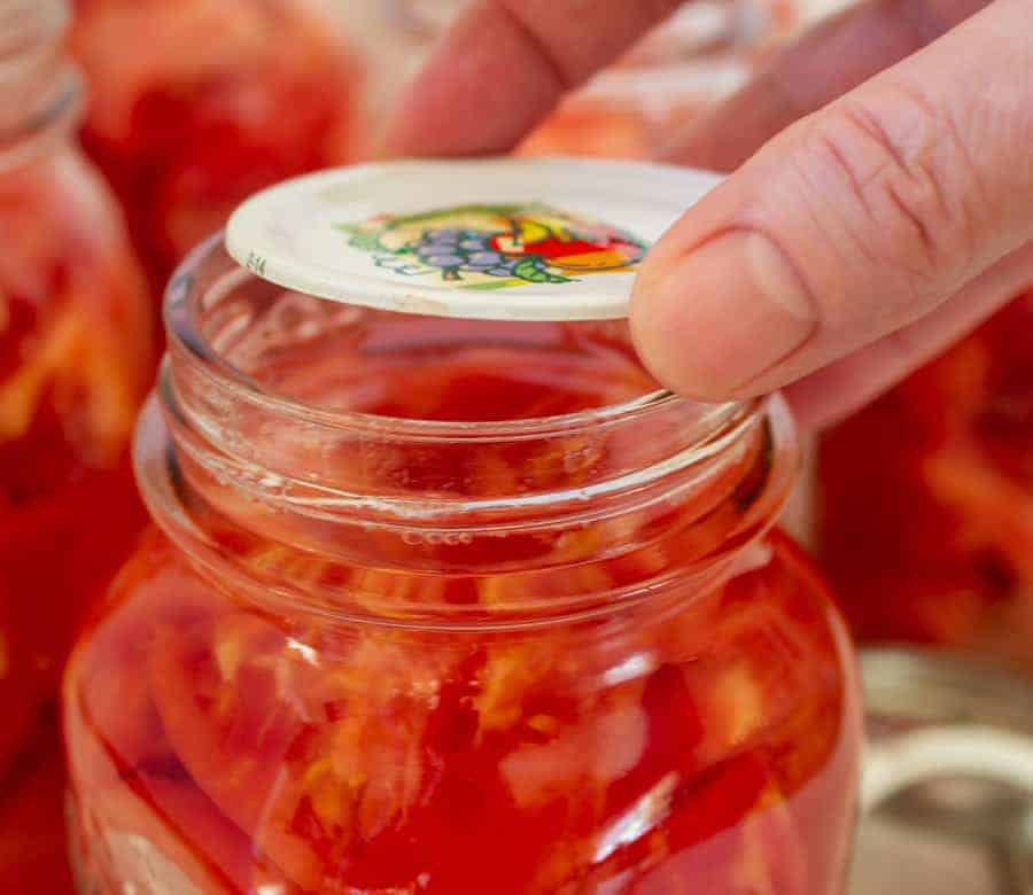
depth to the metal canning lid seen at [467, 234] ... 9.9 inches
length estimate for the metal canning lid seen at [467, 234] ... 2.4 inches
